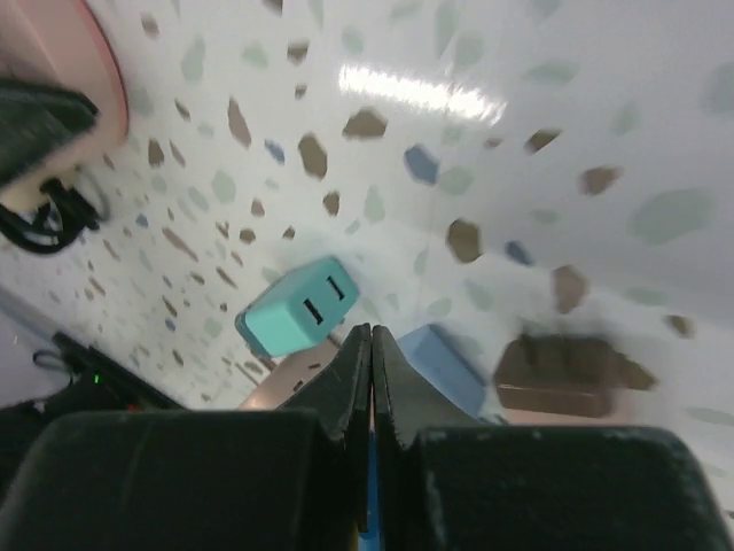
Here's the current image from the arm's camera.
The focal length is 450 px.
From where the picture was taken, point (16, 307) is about 589 millimetres away.
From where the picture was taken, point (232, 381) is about 362 millimetres away.
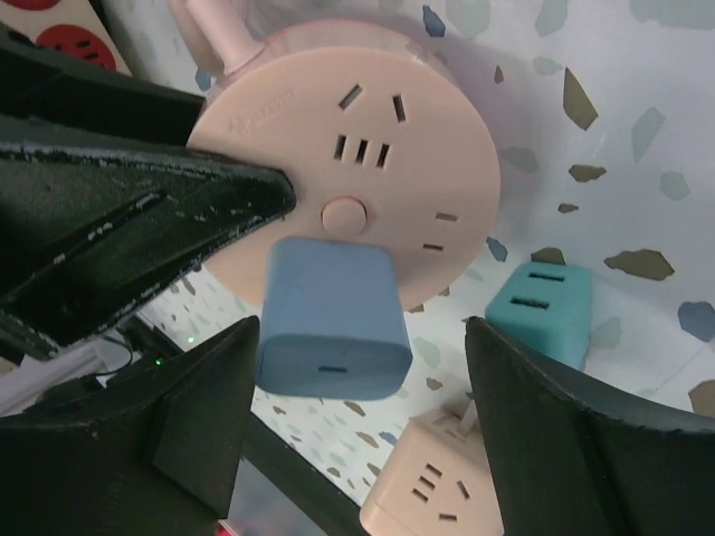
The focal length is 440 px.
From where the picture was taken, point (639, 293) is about 148 millimetres away.
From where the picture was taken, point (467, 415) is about 220 millimetres away.
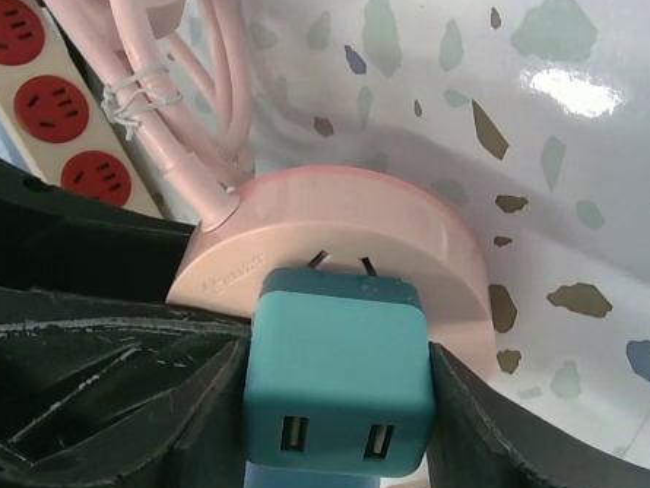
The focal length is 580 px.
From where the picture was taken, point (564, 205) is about 160 millimetres away.
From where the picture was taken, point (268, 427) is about 116 millimetres away.
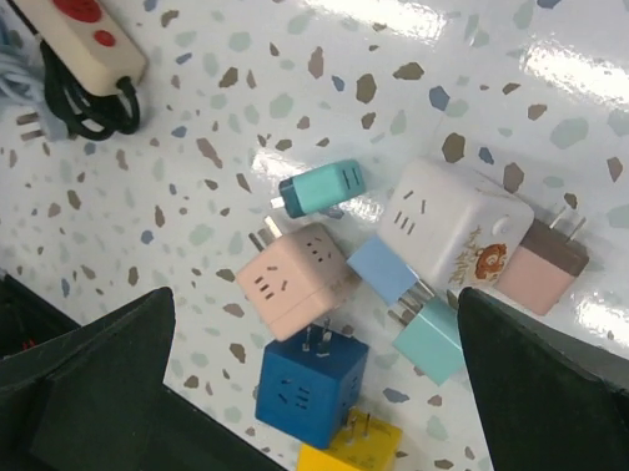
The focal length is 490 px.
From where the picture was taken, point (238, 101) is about 375 millimetres away.
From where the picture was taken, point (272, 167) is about 373 millimetres away.
